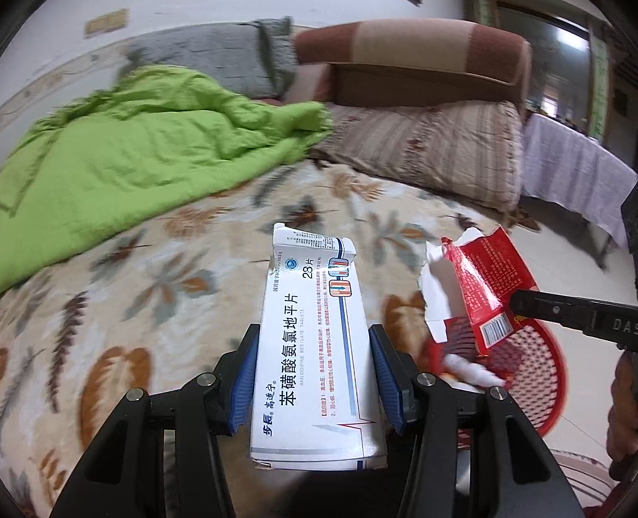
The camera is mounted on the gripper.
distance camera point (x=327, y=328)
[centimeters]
11.3
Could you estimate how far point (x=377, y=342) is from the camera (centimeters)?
10.2
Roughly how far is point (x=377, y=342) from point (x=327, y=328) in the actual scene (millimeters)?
24
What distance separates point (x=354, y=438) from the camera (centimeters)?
7.5
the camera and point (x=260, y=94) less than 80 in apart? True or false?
True.
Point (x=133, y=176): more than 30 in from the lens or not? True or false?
False.
